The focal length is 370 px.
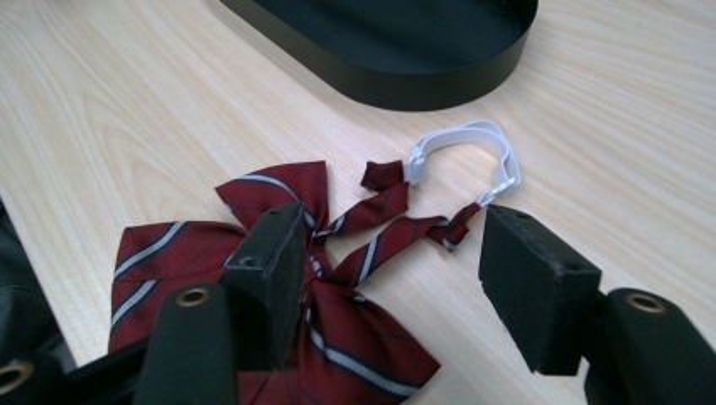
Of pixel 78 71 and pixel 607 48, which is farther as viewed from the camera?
pixel 78 71

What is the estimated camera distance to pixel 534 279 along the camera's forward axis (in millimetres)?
75

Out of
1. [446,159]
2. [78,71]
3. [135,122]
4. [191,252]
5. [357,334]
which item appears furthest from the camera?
[78,71]

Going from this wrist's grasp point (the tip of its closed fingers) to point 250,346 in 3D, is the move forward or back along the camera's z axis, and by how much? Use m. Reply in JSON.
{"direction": "back", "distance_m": 0.041}

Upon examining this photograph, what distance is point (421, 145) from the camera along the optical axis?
19.2 centimetres

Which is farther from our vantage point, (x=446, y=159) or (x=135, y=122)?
(x=135, y=122)

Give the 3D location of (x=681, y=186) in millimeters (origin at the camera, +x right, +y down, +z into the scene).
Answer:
(165, -8, 185)

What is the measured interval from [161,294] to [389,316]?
0.107m

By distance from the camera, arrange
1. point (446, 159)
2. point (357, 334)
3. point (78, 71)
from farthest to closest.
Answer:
point (78, 71) → point (446, 159) → point (357, 334)

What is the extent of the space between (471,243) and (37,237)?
8.97 inches

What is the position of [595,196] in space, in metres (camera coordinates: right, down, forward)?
(0.121, -0.003, 0.186)

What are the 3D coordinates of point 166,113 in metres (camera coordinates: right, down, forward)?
(-0.125, -0.058, 0.240)

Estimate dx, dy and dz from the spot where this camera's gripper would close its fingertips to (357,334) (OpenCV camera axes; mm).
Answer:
(-9, 46, 34)

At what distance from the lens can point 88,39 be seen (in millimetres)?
289

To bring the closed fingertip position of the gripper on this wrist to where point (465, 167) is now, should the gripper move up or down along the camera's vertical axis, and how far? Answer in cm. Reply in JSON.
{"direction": "up", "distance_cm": 2.5}

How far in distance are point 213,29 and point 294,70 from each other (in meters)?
0.088

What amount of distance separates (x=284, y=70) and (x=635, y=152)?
22.0 cm

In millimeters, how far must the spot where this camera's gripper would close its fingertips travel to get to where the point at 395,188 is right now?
74

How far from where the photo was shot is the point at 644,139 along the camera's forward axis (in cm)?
20.3

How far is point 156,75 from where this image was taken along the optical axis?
0.856 feet

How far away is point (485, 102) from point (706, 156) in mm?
117

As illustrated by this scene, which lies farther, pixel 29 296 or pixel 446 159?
pixel 29 296

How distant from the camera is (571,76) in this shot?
23.2 cm

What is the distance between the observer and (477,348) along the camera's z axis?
0.502 feet

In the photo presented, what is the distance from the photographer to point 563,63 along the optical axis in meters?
0.239

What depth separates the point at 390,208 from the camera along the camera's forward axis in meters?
0.183
